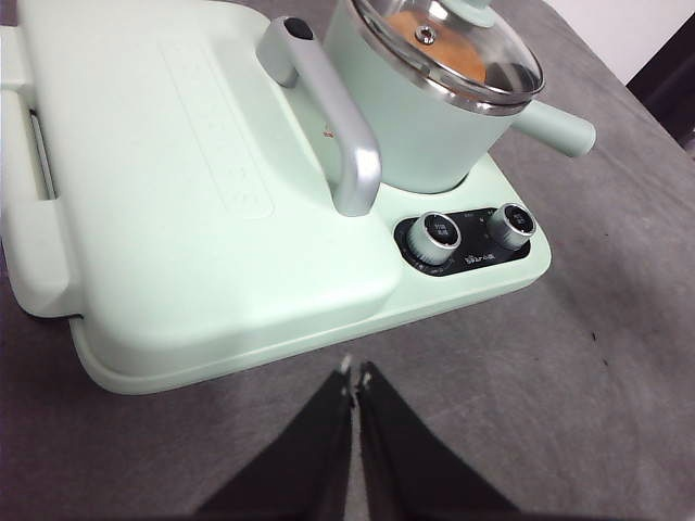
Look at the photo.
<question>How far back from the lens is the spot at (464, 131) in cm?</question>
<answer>33.1 centimeters</answer>
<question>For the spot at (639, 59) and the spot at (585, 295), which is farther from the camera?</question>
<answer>The spot at (639, 59)</answer>
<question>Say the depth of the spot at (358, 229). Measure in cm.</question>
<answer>28.5 centimeters</answer>
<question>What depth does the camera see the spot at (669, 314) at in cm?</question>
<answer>53.0 centimeters</answer>
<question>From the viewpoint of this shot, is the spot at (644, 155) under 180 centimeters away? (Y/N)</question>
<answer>Y</answer>
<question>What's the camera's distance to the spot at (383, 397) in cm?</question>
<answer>9.9 centimeters</answer>
